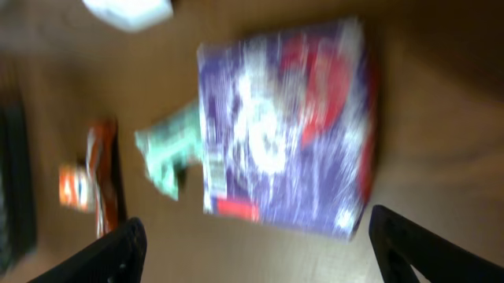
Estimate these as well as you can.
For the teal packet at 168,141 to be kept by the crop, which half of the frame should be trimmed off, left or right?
Right
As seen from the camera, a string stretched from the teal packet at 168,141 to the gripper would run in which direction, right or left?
Right
